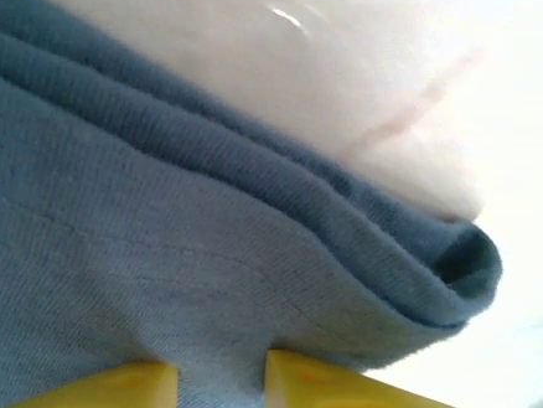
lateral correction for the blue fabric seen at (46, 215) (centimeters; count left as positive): +2.1
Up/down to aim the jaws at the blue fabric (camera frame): up
